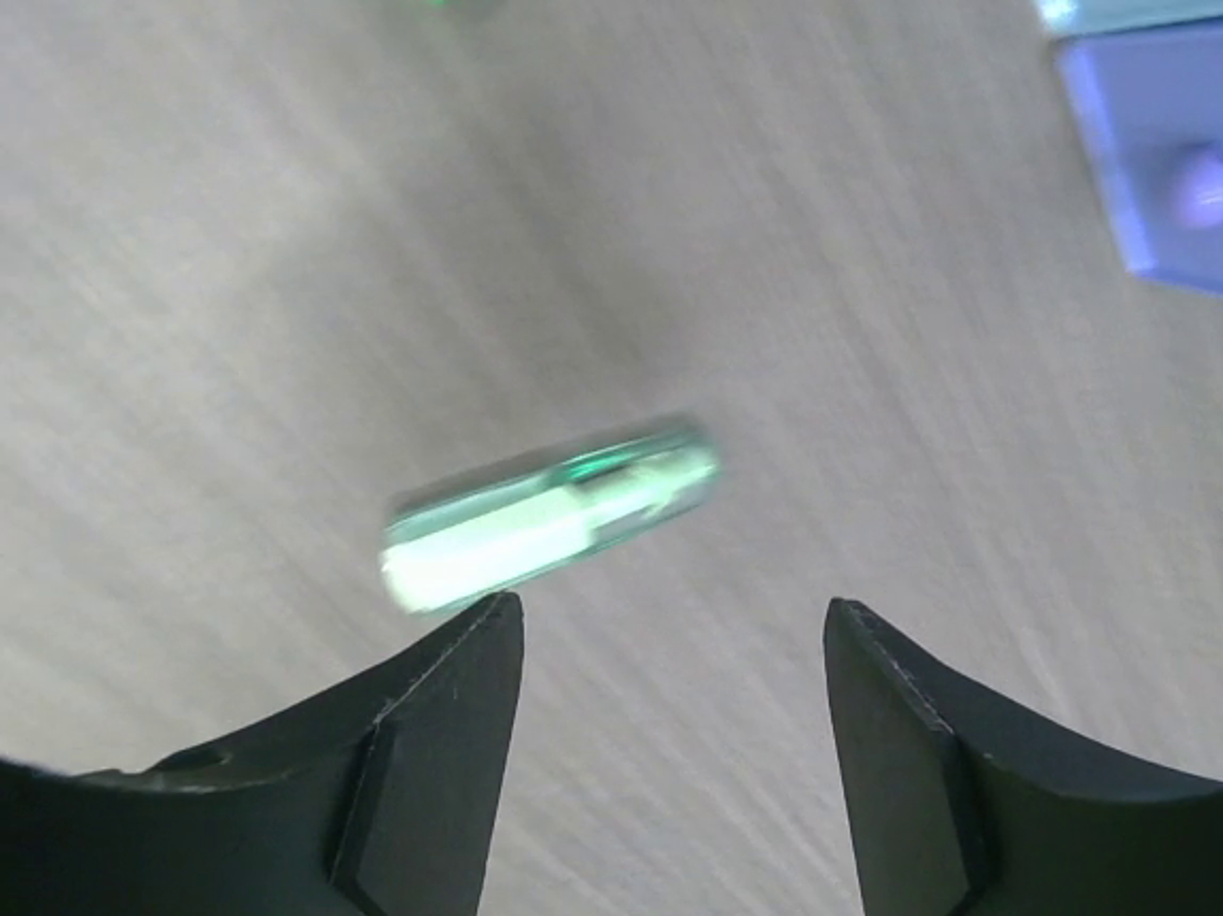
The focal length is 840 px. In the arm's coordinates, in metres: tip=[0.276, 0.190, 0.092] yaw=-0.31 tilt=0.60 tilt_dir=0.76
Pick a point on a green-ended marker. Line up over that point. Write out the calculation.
Green-ended marker: pixel (495, 527)
Where the gripper would land: (589, 492)
Error right in the picture ≈ -0.024 m
Error up in the picture ≈ -0.006 m
Picture right, in the arm's axes = (cos(yaw), sin(yaw)) = (cos(-0.31), sin(-0.31)) = (0.952, -0.305)
Picture up, in the arm's axes = (-sin(yaw), cos(yaw)) = (0.305, 0.952)
Move = error right · picture right + error up · picture up = -0.024 · (0.952, -0.305) + (-0.006) · (0.305, 0.952) = (-0.025, 0.002) m
Goal = tip + move = (0.276, 0.190) + (-0.025, 0.002) = (0.251, 0.192) m
Length of the move = √((-0.025)² + 0.002²) = 0.025 m
Already lined up (within 0.02 m)? 0.025 ≥ 0.02, so no
